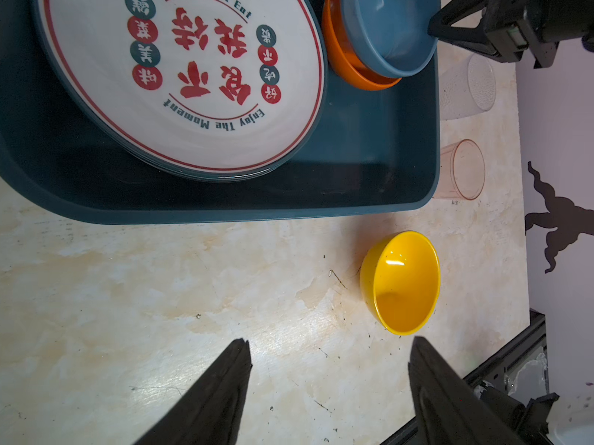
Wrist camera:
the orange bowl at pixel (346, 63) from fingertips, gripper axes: Right: 2.4 centimetres, then up: 10.0 centimetres, then forward: 21.8 centimetres
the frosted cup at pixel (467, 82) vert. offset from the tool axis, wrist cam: Up: 8.4 centimetres
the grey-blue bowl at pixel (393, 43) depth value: 26.7 centimetres
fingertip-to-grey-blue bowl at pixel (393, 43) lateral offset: Right: 7.7 centimetres
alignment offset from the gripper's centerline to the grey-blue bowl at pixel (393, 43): Right: 7.7 centimetres, then up: 11.9 centimetres
